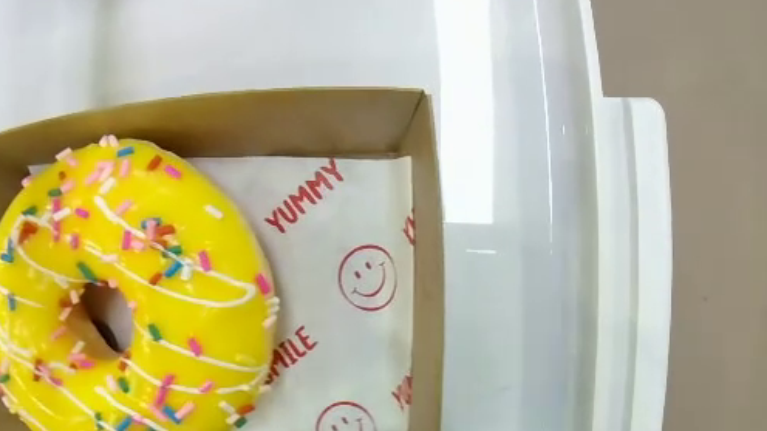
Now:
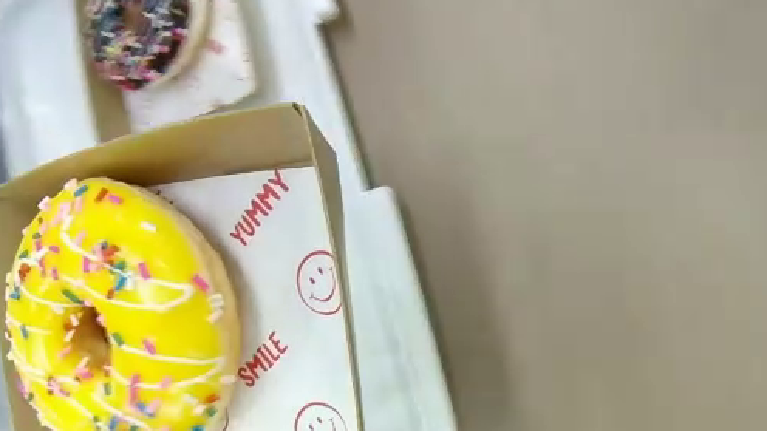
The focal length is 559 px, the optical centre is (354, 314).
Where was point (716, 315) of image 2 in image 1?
out of view
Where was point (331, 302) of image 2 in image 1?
moved
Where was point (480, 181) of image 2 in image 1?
[750, 160]
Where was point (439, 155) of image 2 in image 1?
[698, 90]
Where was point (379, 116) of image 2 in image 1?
out of view
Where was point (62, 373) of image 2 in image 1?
moved
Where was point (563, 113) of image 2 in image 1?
out of view
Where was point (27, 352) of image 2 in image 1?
moved
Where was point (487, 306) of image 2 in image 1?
[708, 385]
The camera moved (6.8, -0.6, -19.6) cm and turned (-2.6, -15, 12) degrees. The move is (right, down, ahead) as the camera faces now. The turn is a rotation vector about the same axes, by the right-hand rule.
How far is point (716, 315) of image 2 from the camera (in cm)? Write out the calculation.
Match in image 1: out of view, so can't triangulate
Estimated depth ≈ 26.3 cm
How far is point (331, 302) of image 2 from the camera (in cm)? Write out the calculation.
Match in image 1: it moved, so can't triangulate
Estimated depth ≈ 16.5 cm
